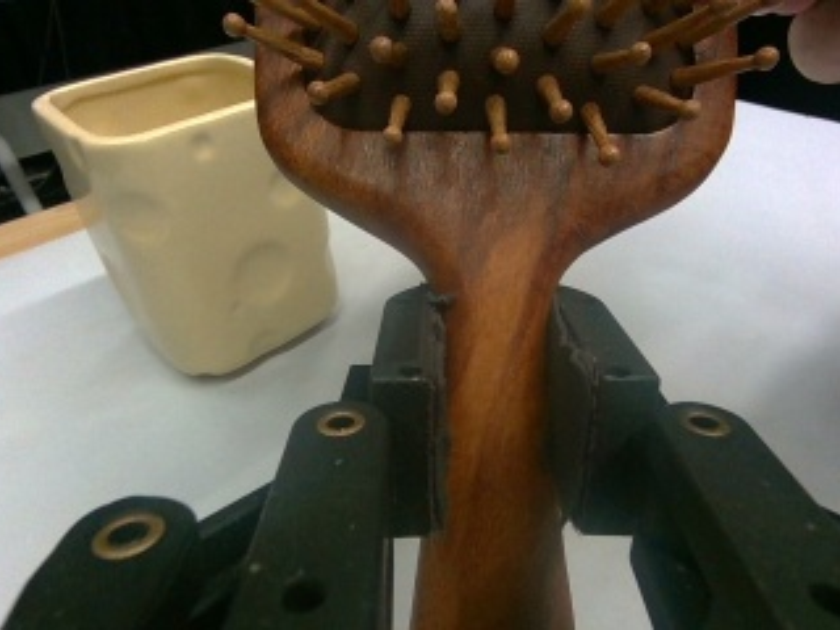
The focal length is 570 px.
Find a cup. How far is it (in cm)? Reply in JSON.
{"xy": [206, 229], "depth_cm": 20.5}
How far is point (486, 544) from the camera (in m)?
0.083
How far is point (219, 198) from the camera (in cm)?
20.4
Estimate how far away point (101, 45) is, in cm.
147.8
